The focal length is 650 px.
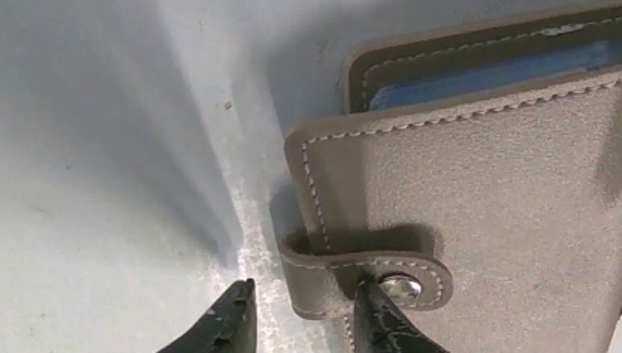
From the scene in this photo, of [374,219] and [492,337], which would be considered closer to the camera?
[374,219]

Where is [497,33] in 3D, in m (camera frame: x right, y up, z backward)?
(0.036, 0.028, -0.128)

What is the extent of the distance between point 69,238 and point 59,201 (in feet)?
0.034

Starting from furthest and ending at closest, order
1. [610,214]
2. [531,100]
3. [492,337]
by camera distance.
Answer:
[492,337] → [610,214] → [531,100]

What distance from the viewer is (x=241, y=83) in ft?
0.410

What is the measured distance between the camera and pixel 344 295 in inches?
5.78

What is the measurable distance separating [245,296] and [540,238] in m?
0.068

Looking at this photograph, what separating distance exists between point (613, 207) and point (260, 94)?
0.082 metres

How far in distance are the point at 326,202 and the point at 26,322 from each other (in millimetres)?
77

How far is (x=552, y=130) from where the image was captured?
12.6 centimetres

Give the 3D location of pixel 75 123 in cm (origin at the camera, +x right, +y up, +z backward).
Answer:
(-4.4, 1.0, -12.1)

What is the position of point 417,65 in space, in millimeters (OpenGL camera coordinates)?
(21, 22, -127)

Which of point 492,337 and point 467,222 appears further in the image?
point 492,337

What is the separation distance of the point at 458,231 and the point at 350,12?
0.172 feet

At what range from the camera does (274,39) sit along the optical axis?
0.397 ft

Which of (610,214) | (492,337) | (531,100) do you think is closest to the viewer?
(531,100)

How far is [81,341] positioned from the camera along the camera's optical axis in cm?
15.6

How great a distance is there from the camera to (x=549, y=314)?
165 millimetres

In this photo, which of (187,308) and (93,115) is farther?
(187,308)

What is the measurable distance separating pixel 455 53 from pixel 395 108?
18 millimetres

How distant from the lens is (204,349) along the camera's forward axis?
0.325 ft

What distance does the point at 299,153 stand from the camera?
0.125m

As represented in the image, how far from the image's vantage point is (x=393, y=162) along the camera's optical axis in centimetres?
12.6
